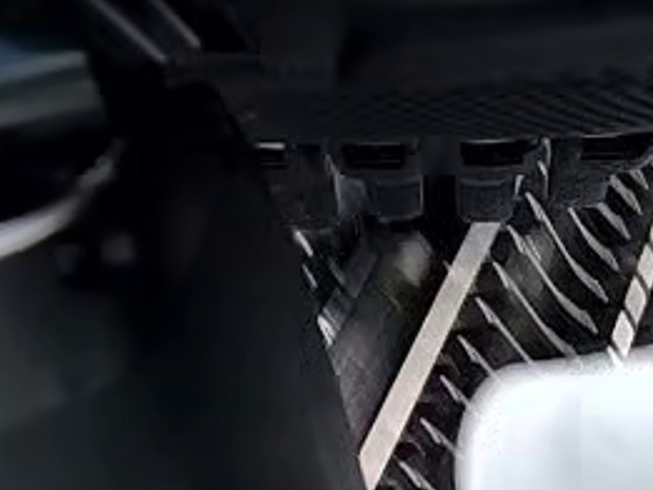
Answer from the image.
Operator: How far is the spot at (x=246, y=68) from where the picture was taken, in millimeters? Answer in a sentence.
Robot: That's 64 mm.
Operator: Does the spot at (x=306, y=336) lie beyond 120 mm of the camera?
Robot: No.
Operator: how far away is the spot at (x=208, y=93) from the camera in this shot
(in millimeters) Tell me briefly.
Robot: Looks like 63 mm.
